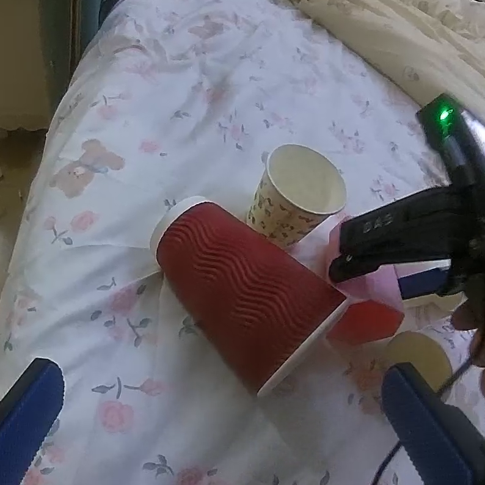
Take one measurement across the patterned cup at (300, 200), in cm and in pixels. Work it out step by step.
Actual size ~ 5.8 cm
Edges: (262, 175), (328, 218)
Size in pixels = sqrt((328 - 262)**2 + (218 - 175)**2) = 79 px
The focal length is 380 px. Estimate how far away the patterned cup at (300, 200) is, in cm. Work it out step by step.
Distance = focal length * actual size / size in pixels = 380 * 5.8 / 79 = 27.9 cm
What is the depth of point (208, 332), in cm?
24.6
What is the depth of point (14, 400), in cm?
8.3
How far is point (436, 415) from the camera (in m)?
0.077
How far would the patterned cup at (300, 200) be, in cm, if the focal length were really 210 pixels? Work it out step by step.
Distance = focal length * actual size / size in pixels = 210 * 5.8 / 79 = 15.4 cm
